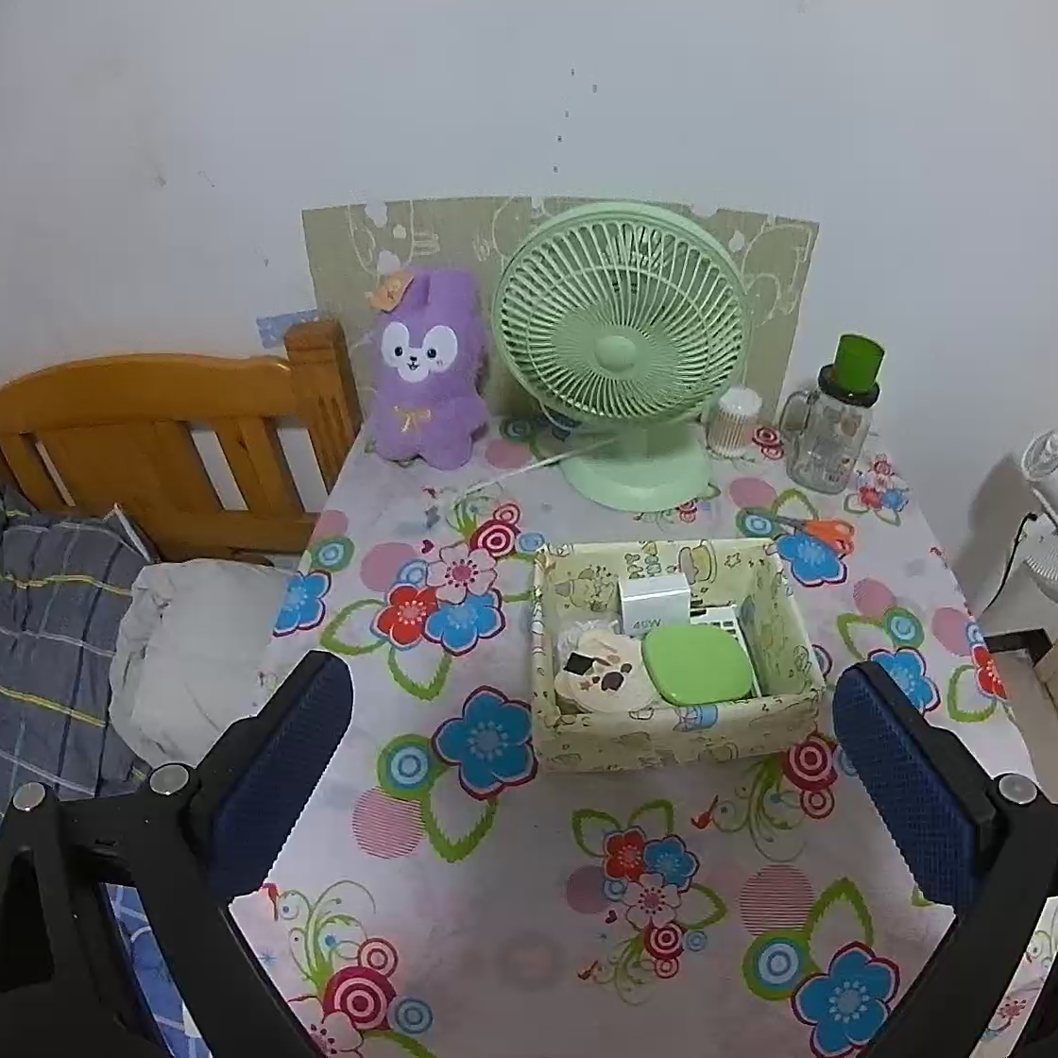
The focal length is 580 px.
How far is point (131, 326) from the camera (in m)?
0.62
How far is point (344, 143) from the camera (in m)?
0.51
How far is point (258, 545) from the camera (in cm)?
84.3
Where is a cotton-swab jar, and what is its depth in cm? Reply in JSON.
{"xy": [735, 421], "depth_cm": 67.5}
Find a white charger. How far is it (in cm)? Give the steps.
Location: (654, 599)
Edges: (620, 609), (692, 602)
Apparent size = sqrt((692 - 620)^2 + (609 - 602)^2) = 72 px
Real size: about 5.8 cm
Distance = focal length * real size / apparent size = 580 * 5.8 / 72 = 46.7 cm
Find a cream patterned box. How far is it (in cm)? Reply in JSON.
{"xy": [778, 719], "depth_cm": 36.5}
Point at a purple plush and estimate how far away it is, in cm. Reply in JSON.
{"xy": [428, 378], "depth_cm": 60.9}
